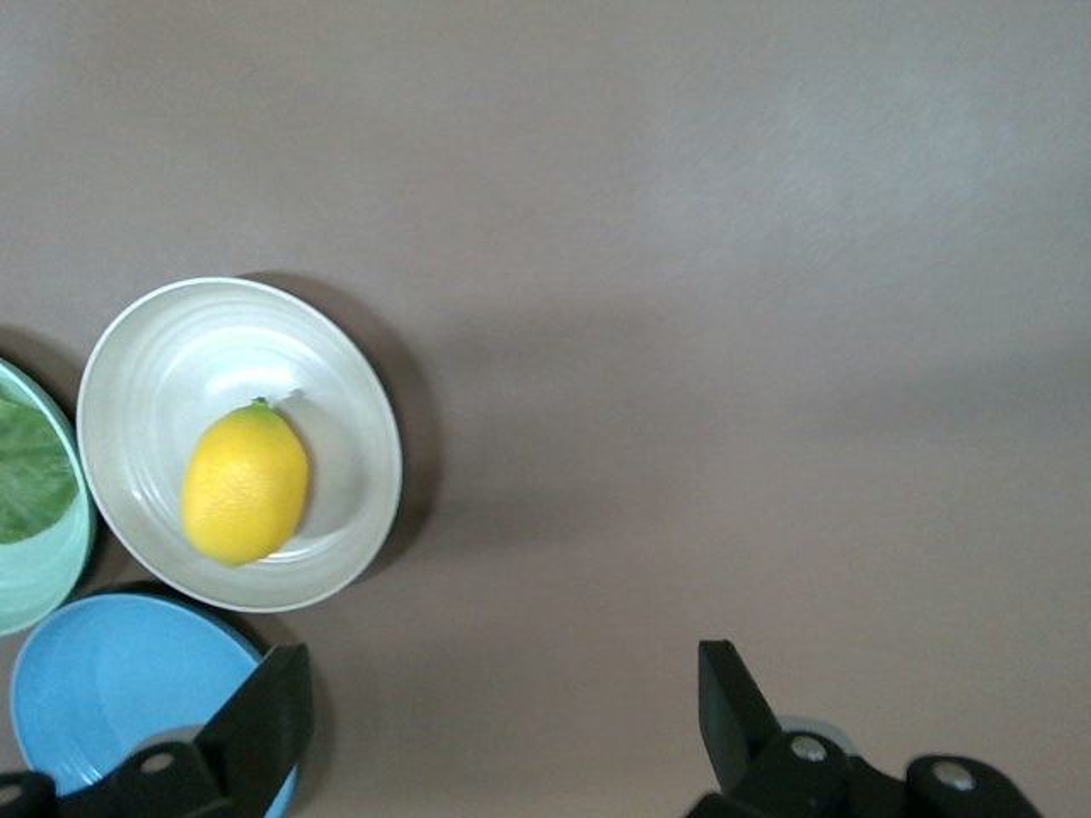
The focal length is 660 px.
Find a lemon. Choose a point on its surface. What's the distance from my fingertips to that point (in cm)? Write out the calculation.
Where the fingertips would meet: pixel (505, 651), depth ~ 16.4 cm
Lemon: pixel (244, 484), depth ~ 34.0 cm
Ahead = object depth - fingertip depth = 34.0 - 16.4 = 17.6 cm
Right of the fingertips ~ -14.7 cm
Down from the fingertips ~ -2.2 cm
Distance = sqrt(ahead**2 + right**2 + down**2) = sqrt(17.6**2 + (-14.7)**2 + (-2.2)**2) = 23.0 cm
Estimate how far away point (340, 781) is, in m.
0.448
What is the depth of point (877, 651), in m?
0.377
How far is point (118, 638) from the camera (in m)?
0.435
